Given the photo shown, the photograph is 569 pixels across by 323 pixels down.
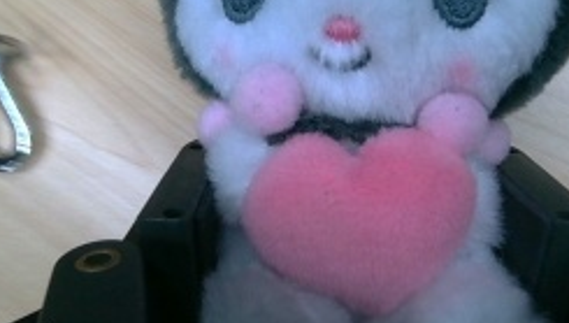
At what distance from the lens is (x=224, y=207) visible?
8.3 centimetres

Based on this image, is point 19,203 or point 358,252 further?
point 19,203

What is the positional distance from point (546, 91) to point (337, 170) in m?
0.115

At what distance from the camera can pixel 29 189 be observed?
179 millimetres

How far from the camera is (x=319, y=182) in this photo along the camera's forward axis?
2.63 inches

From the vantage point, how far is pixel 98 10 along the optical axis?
0.176 meters

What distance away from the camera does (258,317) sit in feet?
0.226

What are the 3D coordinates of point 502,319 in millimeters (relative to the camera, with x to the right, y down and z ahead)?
(29, 21, 65)

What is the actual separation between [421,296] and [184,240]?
34mm

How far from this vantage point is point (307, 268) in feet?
0.222

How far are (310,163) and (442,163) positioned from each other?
1.8cm

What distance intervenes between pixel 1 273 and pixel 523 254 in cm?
17.2

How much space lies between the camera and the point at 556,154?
152 mm

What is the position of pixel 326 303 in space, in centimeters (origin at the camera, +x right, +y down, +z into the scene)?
(0.6, 1.9, 6.9)

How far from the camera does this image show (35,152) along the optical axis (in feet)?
0.586

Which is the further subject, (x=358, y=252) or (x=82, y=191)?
(x=82, y=191)

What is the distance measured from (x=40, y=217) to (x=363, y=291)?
145 mm

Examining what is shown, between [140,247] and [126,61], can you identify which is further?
[126,61]

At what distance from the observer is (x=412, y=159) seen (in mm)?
67

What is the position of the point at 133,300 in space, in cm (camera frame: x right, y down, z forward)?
(-1.8, 1.7, 6.2)
